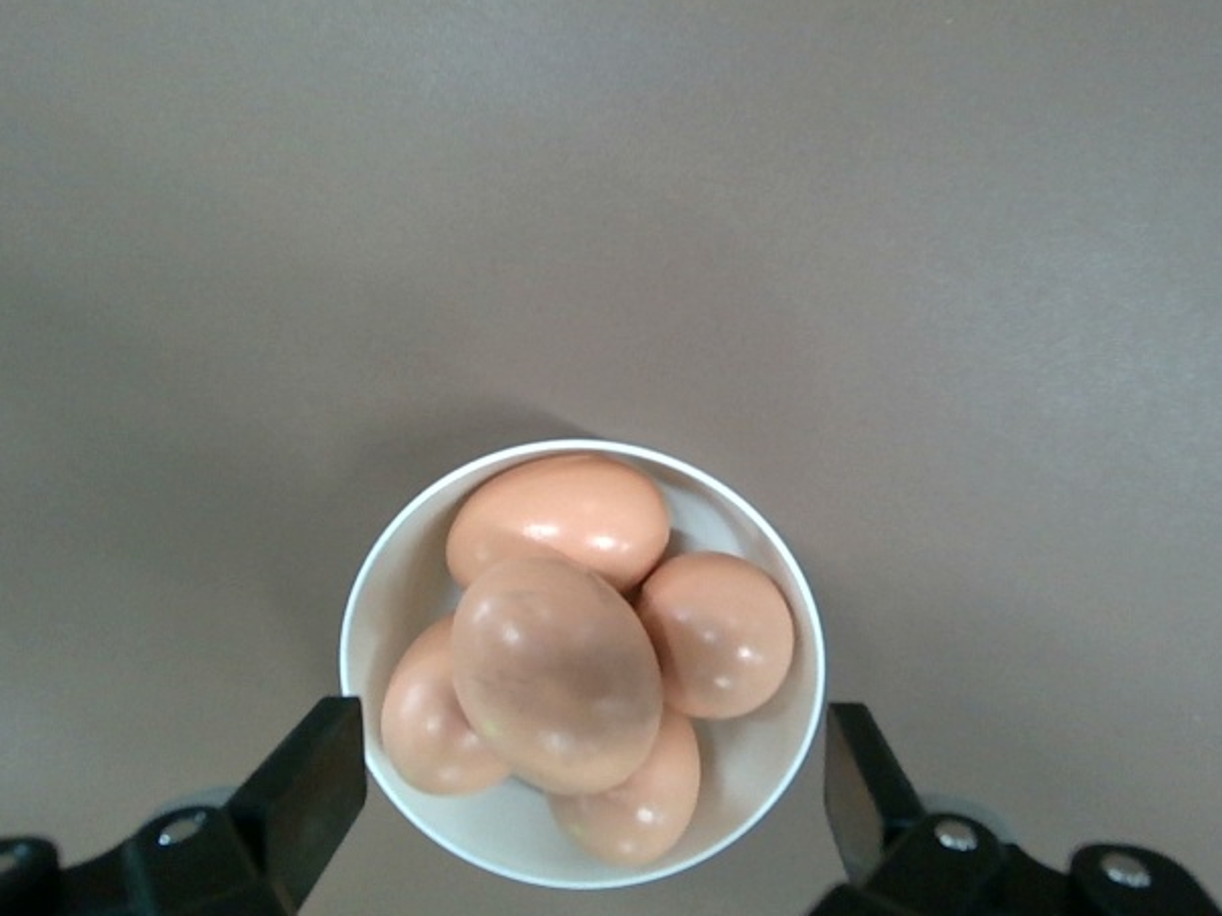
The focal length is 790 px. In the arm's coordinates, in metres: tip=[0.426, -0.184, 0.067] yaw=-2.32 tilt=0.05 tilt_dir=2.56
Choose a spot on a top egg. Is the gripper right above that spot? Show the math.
Top egg: at (554, 675)
Spot straight below the gripper: (601, 717)
Gap right in the picture ≈ -0.009 m
Gap up in the picture ≈ 0.012 m
Picture right, in the arm's axes = (cos(yaw), sin(yaw)) = (cos(-2.32), sin(-2.32)) = (-0.681, -0.732)
Picture up, in the arm's axes = (-sin(yaw), cos(yaw)) = (0.732, -0.681)
Move = gap right × picture right + gap up × picture up = -0.009 × (-0.681, -0.732) + 0.012 × (0.732, -0.681) = (0.015, -0.002) m
New position = tip + move = (0.426, -0.184) + (0.015, -0.002) = (0.441, -0.186) m
Distance to move = √(0.015² + (-0.002)²) = 0.015 m
Lined up (within 0.02 m)? 0.015 < 0.02, so yes
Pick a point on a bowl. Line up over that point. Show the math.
Bowl: at (386, 615)
Spot straight below the gripper: (601, 717)
Gap right in the picture ≈ -0.057 m
Gap up in the picture ≈ 0.008 m
Picture right, in the arm's axes = (cos(yaw), sin(yaw)) = (cos(-2.32), sin(-2.32)) = (-0.681, -0.732)
Picture up, in the arm's axes = (-sin(yaw), cos(yaw)) = (0.732, -0.681)
Move = gap right × picture right + gap up × picture up = -0.057 × (-0.681, -0.732) + 0.008 × (0.732, -0.681) = (0.045, 0.036) m
New position = tip + move = (0.426, -0.184) + (0.045, 0.036) = (0.471, -0.148) m
Distance to move = √(0.045² + 0.036²) = 0.058 m
Lined up before moving (within 0.02 m)? 0.058 ≥ 0.02, so no
